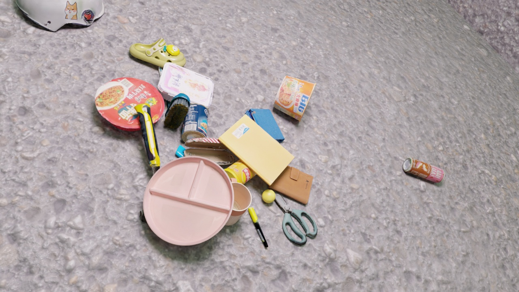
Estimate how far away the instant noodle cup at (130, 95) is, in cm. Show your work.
Endpoints: (94, 103), (164, 103)
Physical size ≈ 20.8 cm
Size in the image = 164 - 94 = 70 px
Focal length ≈ 370 px
Depth = focal length × physical size / size in the image = 370 × 20.8 / 70 = 109.9 cm
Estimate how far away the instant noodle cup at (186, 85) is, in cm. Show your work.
Endpoints: (159, 80), (213, 90)
Physical size ≈ 17.9 cm
Size in the image = √((213 - 159)² + (90 - 80)²) = 55 px
Depth = focal length × physical size / size in the image = 370 × 17.9 / 55 = 120.4 cm
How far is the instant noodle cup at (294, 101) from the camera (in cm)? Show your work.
Endpoints: (300, 79), (286, 114)
Physical size ≈ 13.3 cm
Size in the image = √((300 - 286)² + (114 - 79)²) = 38 px
Depth = focal length × physical size / size in the image = 370 × 13.3 / 38 = 129.5 cm
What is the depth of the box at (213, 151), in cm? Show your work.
Endpoints: (184, 145), (237, 158)
Physical size ≈ 16.1 cm
Size in the image = √((237 - 184)² + (158 - 145)²) = 55 px
Depth = focal length × physical size / size in the image = 370 × 16.1 / 55 = 108.3 cm
